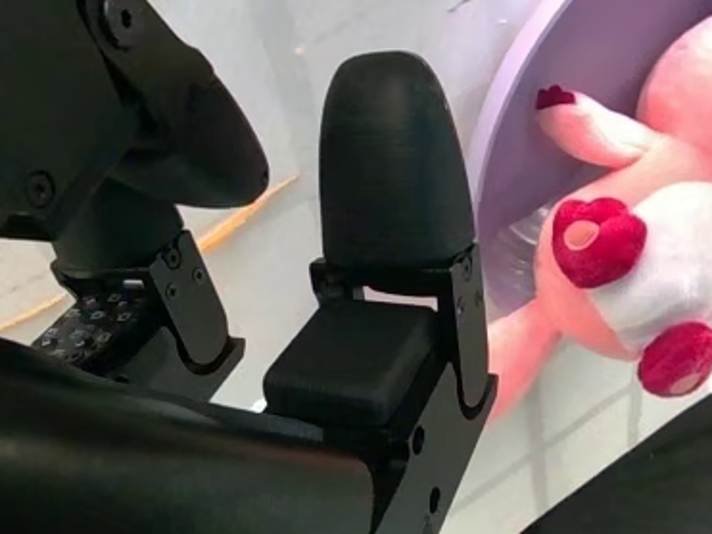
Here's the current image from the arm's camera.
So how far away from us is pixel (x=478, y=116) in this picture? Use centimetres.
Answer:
Roughly 30.3cm
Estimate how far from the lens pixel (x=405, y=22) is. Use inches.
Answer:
Roughly 10.6in
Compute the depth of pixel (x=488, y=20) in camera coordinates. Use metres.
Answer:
Roughly 0.288m
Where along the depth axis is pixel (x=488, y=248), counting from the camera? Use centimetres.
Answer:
Roughly 33.4cm
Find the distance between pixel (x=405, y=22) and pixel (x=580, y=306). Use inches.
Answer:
Roughly 5.0in
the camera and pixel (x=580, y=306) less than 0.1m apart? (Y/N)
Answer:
N
